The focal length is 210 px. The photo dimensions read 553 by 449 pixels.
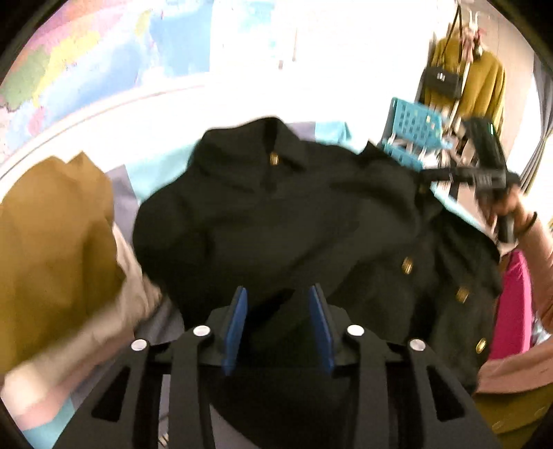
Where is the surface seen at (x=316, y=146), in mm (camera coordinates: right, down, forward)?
(76, -158, 356)

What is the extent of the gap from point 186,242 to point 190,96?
0.760 feet

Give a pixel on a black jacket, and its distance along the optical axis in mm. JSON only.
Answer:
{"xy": [276, 214], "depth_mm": 239}

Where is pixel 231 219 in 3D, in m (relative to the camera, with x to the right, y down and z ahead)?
(-0.047, -0.016, 0.231)

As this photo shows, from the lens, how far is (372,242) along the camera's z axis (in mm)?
219

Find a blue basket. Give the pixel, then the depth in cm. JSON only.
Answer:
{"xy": [414, 131], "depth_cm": 64.1}

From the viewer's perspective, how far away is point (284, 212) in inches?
9.59

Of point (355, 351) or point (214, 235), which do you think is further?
point (214, 235)

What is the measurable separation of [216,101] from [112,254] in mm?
289

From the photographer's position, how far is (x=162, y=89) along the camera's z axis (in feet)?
0.73

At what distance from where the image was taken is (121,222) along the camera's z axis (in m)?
0.26

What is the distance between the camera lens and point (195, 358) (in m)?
0.06

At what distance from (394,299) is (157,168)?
1.175ft

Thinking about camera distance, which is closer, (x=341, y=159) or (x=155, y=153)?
(x=155, y=153)

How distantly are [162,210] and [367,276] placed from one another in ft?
0.79

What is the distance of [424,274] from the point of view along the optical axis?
19.5 cm

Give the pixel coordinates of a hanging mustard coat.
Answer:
[484, 82]

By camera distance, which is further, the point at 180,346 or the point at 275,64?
the point at 275,64

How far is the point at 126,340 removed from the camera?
132mm

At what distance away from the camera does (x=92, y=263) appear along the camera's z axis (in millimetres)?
116

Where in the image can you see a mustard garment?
[52, 241]
